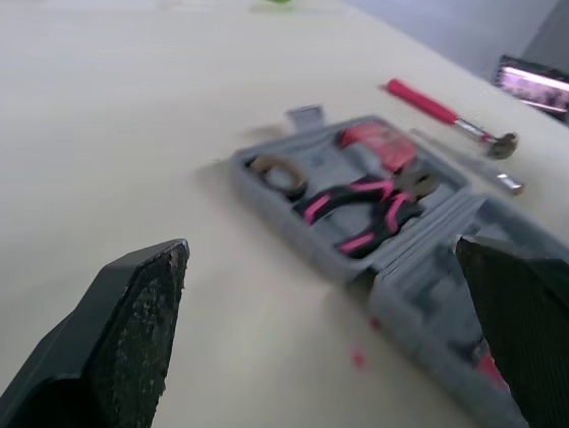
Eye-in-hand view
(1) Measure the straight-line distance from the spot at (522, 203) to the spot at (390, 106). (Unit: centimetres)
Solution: 19 centimetres.
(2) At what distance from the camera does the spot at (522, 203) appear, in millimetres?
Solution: 387 millimetres.
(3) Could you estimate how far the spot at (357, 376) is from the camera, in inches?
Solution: 8 inches.
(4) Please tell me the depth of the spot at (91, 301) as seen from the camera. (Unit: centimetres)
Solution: 7 centimetres.
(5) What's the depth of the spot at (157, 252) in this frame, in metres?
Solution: 0.09 metres.
